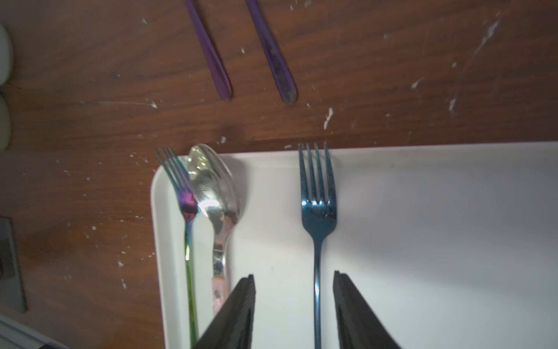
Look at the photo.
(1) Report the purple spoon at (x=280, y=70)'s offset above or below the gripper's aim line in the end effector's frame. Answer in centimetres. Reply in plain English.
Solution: The TCP, moving up or down in the gripper frame to center on the purple spoon at (x=280, y=70), needs to go 9 centimetres up.
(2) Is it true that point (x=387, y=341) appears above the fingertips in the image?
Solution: No.
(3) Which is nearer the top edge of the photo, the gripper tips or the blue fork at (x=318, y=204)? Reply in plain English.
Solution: The blue fork at (x=318, y=204) is closer to the top edge than the gripper tips.
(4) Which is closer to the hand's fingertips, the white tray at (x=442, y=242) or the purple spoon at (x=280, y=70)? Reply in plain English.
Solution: The white tray sits closer.
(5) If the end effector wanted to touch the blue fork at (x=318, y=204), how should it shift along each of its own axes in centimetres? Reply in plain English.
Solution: That's 2 centimetres right, 2 centimetres up and 4 centimetres forward.
